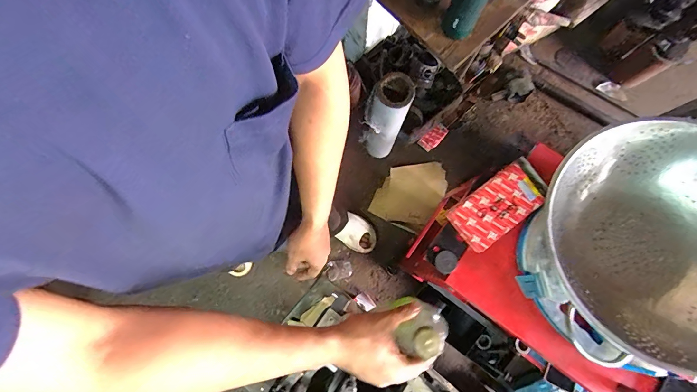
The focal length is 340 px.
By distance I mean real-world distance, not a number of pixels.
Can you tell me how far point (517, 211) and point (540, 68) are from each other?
46.49 inches

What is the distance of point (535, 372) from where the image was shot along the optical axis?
3.888ft

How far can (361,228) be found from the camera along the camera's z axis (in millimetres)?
1317

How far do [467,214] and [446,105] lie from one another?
75.2 cm

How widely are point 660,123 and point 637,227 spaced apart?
0.177 metres

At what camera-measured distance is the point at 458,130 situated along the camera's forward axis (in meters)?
1.458

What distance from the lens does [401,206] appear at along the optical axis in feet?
4.468

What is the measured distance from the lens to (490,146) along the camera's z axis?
55.28 inches

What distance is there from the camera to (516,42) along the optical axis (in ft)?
4.305

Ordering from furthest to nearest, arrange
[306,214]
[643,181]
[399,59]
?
[399,59], [643,181], [306,214]

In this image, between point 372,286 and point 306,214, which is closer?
point 306,214

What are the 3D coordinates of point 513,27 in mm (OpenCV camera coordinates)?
(617, -628, 1270)

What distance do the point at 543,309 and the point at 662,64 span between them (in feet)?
4.407

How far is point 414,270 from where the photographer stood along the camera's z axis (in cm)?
119.7

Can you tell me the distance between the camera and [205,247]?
0.361 metres

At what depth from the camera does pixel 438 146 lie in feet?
4.721

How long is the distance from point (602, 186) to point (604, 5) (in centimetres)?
131.5

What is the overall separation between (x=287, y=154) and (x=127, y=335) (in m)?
0.238

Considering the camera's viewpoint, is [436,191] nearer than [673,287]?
No

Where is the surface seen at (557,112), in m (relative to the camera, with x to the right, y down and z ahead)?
(0.898, -0.358, 1.466)

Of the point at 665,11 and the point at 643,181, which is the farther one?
the point at 665,11

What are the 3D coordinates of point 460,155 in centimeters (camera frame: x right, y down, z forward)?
(46.3, -16.8, 140.9)

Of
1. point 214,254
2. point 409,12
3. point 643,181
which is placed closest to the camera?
point 214,254
